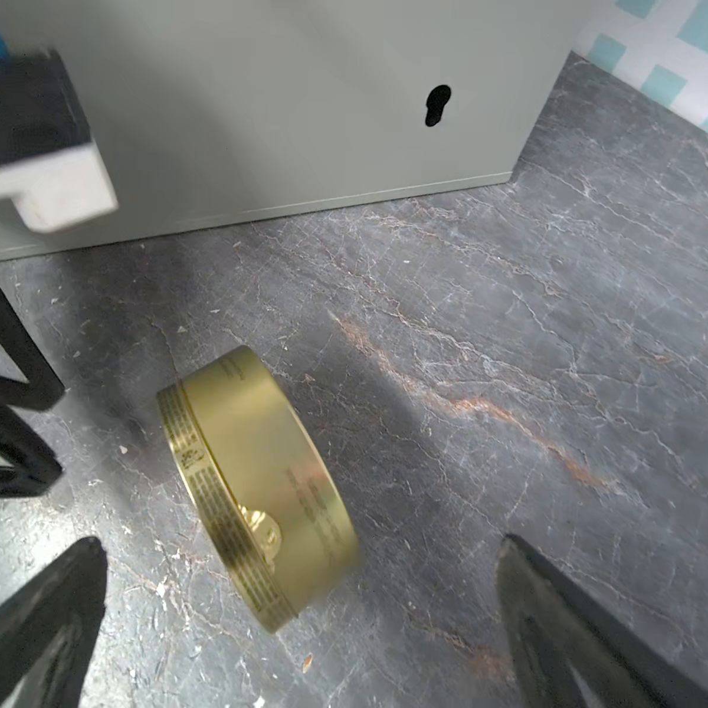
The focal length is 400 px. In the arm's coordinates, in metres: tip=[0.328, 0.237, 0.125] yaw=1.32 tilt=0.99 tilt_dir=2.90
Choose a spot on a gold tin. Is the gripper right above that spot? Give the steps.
Gold tin: pixel (274, 517)
Spot straight below the gripper: (295, 568)
Error right in the picture ≈ -0.006 m
Error up in the picture ≈ 0.013 m
Picture right, in the arm's axes = (cos(yaw), sin(yaw)) = (cos(1.32), sin(1.32)) = (0.248, 0.969)
Picture up, in the arm's axes = (-sin(yaw), cos(yaw)) = (-0.969, 0.248)
Move = error right · picture right + error up · picture up = -0.006 · (0.248, 0.969) + 0.013 · (-0.969, 0.248) = (-0.014, -0.003) m
New position = tip + move = (0.328, 0.237) + (-0.014, -0.003) = (0.314, 0.234) m
Length of the move = √((-0.014)² + (-0.003)²) = 0.014 m
Lined up (within 0.02 m)? 0.014 < 0.02, so yes
